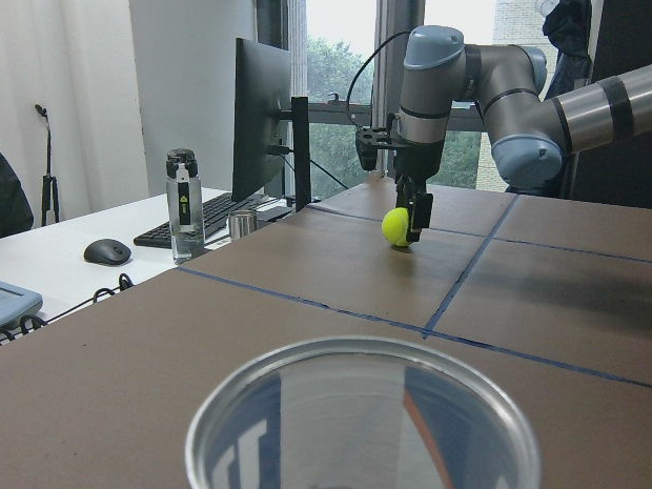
more distant: the spot at (308, 362) or the spot at (349, 460) = the spot at (308, 362)
camera-to-spot at (409, 245) distance = 87.3 centimeters
farthest of the spot at (382, 400) and the spot at (59, 279) = the spot at (59, 279)
the spot at (174, 238) depth estimate = 102.7 centimeters
Distance (the spot at (308, 362), the spot at (59, 279)) = 67.4 centimeters
3D dist the spot at (243, 372) to the spot at (382, 400) = 14.2 centimeters
the spot at (243, 372) z distance from camera = 49.5 centimeters
